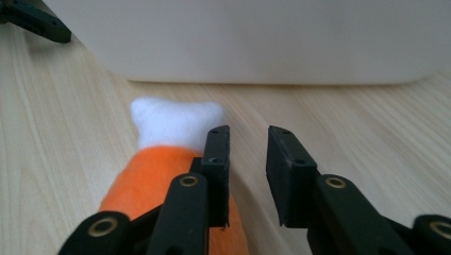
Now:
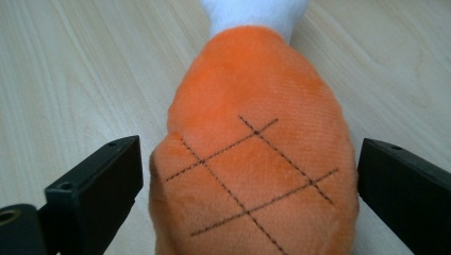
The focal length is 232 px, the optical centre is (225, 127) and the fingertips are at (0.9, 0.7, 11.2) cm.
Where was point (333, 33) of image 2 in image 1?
[258, 128]
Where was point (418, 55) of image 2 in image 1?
[329, 150]
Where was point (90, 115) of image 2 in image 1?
[38, 208]
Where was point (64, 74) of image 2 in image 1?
[19, 167]
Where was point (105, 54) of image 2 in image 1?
[60, 147]
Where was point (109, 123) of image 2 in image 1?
[53, 218]
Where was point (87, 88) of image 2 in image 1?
[39, 181]
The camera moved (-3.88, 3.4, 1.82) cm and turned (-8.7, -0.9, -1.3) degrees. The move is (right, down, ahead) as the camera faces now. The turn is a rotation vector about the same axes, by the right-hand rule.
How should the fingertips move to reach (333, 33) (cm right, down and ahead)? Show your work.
Same point in image 1: (258, 128)
Lens distortion: small
Corrected for the turn = (258, 128) rotated by (8.7, 0.9, 1.3) degrees = (262, 93)
Parallax in x = 262 - 333 = -71 px
Pixels from centre = 262 - 225 = 37 px
Depth = (focal length * move right - pixels from centre * move ahead) / parallax = (232 * (-3.88) - 37 * 1.82) / (-71) = (-900.16 - 67.34) / (-71) = -967.5 / (-71) = 13.6 cm
Right of the camera = (x - centre x) * depth / focal length = (333 - 225) * 13.6 / 232 = 6.3 cm
Down from the camera = (y - centre y) * depth / focal length = (33 - 127) * 13.6 / 232 = -5.5 cm
From the fingertips = (right, down, depth) - fingertips = (6.3, -5.5, 13.6) - (0.9, 0.7, 11.2) = (5.4, -6.2, 2.4) cm
Between the fingers? no
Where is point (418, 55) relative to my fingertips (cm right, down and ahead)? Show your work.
Same point in image 1: (329, 150)
Lens distortion: small
Corrected for the turn = (329, 150) rotated by (8.7, 0.9, 1.3) degrees = (333, 117)
Parallax in x = 333 - 418 = -85 px
Pixels from centre = 333 - 225 = 108 px
Depth = (focal length * move right - pixels from centre * move ahead) / parallax = (232 * (-3.88) - 108 * 1.82) / (-85) = (-900.16 - 196.56) / (-85) = -1096.72 / (-85) = 12.9 cm
Right of the camera ~ 10.9 cm
Down from the camera ~ -4.0 cm
From the fingertips = (right, down, depth) - fingertips = (10.9, -4.0, 12.9) - (0.9, 0.7, 11.2) = (10.0, -4.7, 1.7) cm
Between the fingers? no
